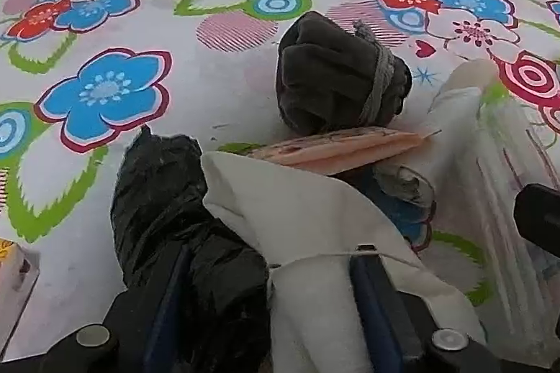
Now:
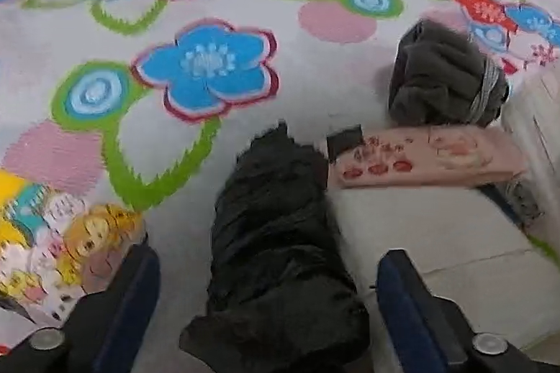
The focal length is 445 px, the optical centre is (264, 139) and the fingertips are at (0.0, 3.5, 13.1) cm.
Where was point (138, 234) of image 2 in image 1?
[13, 262]
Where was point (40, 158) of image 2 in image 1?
out of view
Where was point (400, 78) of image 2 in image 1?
[280, 86]
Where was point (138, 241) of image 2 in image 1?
[16, 269]
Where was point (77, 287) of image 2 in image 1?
out of view
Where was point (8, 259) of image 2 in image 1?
out of view
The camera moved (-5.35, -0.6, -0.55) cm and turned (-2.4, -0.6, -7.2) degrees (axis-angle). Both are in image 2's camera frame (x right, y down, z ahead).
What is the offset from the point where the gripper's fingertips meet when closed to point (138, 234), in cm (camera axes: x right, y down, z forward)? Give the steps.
Match in image 1: (13, 262)
Lens distortion: too large to triangulate
Depth ≈ 15.4 cm
Right of the camera ≈ -4.6 cm
Down from the camera ≈ 3.4 cm
Offset = (right, down, depth) - fingertips = (-4.6, 3.4, 15.4) - (0.0, 3.5, 13.1) = (-4.6, -0.1, 2.3) cm
Between the fingers? no
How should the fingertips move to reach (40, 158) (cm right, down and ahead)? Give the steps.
Match in image 1: out of view, so can't triangulate
Depth ≈ 20.0 cm
Right of the camera ≈ -11.1 cm
Down from the camera ≈ 0.9 cm
Offset = (right, down, depth) - fingertips = (-11.1, 0.9, 20.0) - (0.0, 3.5, 13.1) = (-11.1, -2.6, 6.9) cm
Between the fingers? no
